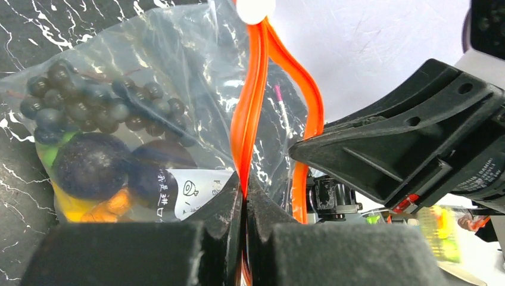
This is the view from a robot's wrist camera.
### How far does the bag at [137, 71] sit from the gripper fingertips?
[1] 32.2 cm [2] 16.1 cm
1

### What's the forward offset of the dark round fruit at [32, 104] from the fingertips along the tool axis?
[1] 13.3 cm [2] 1.8 cm [3] 3.5 cm [4] 6.8 cm
1

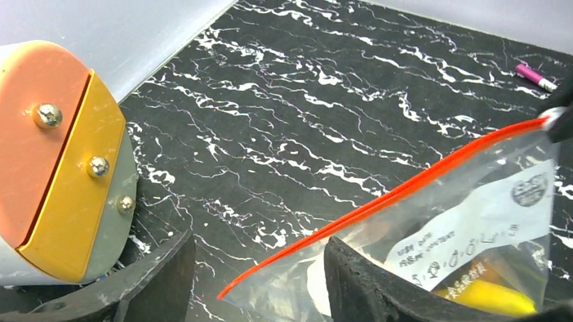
### How far does the red-orange zipper at [529, 126] sit from the gripper fingertips?
[1] 21.4 cm [2] 6.7 cm [3] 12.0 cm
1

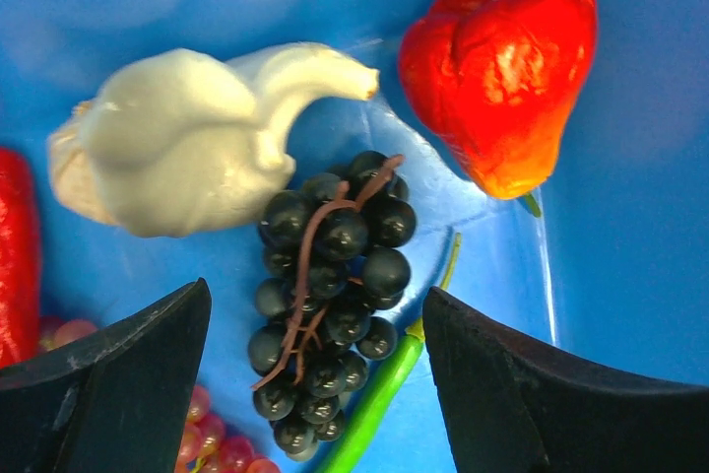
### How far does the red fruit at [496, 54] sit from the gripper fingertips?
[1] 9.2 cm [2] 4.6 cm [3] 18.4 cm
1

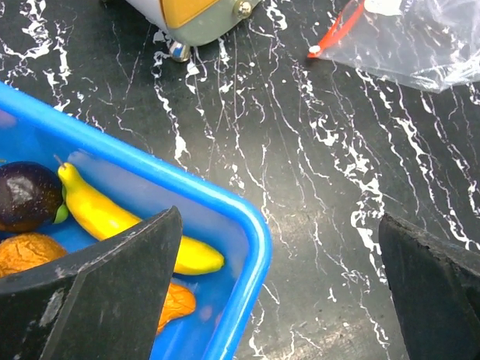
### How far does the dark purple fruit at [23, 206] sit from the gripper fingertips?
[1] 24.8 cm [2] 45.3 cm [3] 13.5 cm [4] 7.4 cm
1

